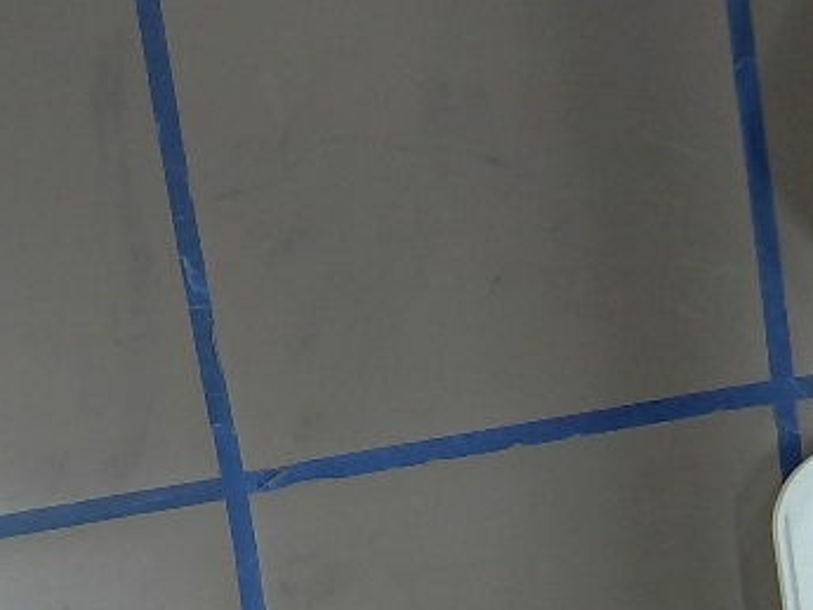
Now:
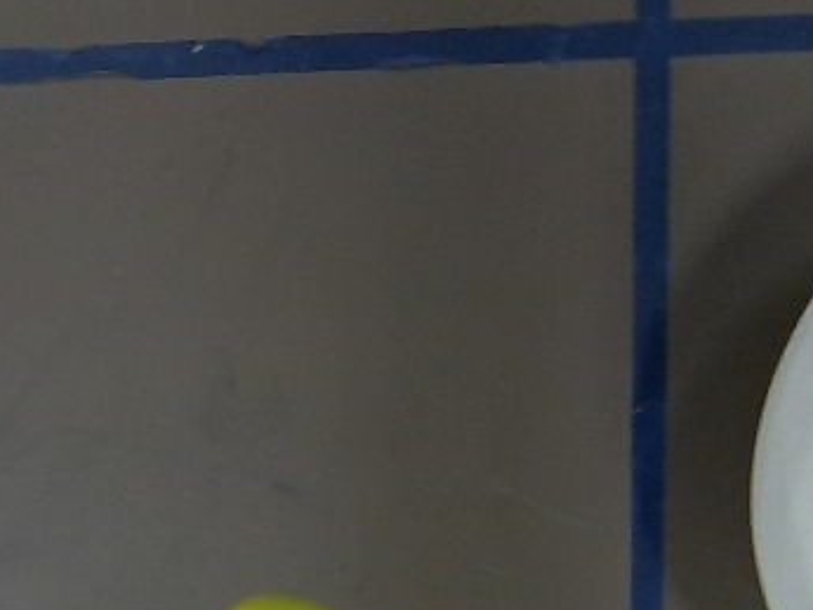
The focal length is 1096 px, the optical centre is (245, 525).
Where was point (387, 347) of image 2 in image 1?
[555, 44]
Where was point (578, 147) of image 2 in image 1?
out of view
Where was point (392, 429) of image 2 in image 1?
[565, 105]
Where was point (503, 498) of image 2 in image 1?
[651, 145]
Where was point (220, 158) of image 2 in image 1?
out of view
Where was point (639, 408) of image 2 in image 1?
[738, 65]
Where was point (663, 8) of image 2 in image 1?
out of view
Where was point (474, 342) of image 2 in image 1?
[616, 32]
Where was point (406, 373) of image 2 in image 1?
[570, 62]
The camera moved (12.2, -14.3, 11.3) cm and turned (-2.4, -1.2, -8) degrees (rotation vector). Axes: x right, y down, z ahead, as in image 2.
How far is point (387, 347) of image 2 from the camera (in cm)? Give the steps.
In image 1: (555, 44)
Lens distortion: small
Without the rotation = (555, 44) rotated by (2.4, 1.2, 8) degrees = (655, 36)
Disparity in y = 36 - 347 = -311 px
Pixels from centre = 36 - 525 = -489 px
Depth = (focal length * move down - pixels from centre * move ahead) / disparity = (1096 * (-14.3) - (-489) * 11.3) / (-311) = (-15672.8 - (-5525.7)) / (-311) = -10147.1 / (-311) = 32.6 cm
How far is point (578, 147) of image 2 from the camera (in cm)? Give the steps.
In image 1: out of view, so can't triangulate
Depth: about 31.1 cm
